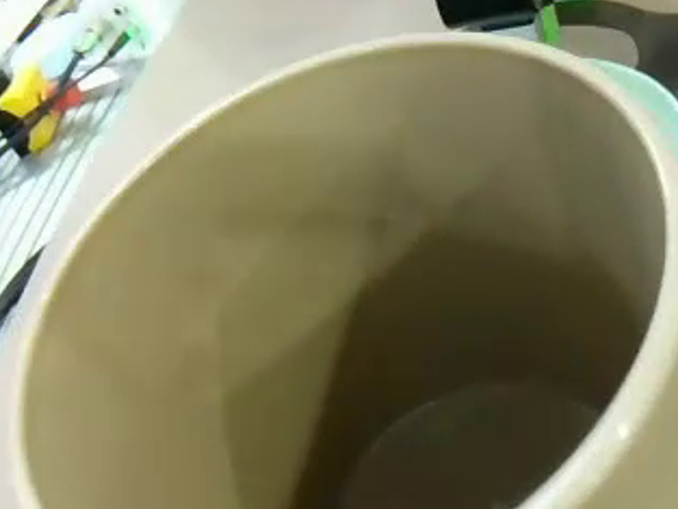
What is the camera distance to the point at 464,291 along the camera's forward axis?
5.48 inches

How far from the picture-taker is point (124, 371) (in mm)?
107

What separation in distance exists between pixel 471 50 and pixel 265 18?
0.453 m

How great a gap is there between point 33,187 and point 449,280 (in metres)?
0.798

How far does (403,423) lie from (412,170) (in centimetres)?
5.8

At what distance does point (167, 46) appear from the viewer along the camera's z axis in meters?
0.567

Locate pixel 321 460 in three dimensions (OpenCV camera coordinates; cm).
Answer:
(-0.4, 3.9, 14.7)

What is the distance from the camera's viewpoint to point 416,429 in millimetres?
156

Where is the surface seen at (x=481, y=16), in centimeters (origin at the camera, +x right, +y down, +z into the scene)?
(3.8, -6.5, 20.6)

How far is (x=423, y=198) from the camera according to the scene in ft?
0.417

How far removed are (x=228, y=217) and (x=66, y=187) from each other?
0.740 meters

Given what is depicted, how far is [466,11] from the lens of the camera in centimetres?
20.5

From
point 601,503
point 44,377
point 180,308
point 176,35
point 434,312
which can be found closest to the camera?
point 601,503

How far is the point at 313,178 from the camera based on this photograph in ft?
0.408

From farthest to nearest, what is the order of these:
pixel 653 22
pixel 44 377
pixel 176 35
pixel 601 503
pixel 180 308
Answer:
pixel 176 35
pixel 653 22
pixel 180 308
pixel 44 377
pixel 601 503

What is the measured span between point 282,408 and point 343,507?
0.029 metres

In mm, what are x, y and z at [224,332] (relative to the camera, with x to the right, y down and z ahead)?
(-19, 12, 125)

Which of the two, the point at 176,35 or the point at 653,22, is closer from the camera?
the point at 653,22

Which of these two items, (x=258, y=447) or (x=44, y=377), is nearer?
(x=44, y=377)

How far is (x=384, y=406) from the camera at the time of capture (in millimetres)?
154

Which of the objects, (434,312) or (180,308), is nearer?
(180,308)

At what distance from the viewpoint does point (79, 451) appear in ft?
0.301

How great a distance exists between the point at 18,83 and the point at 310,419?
0.841 metres
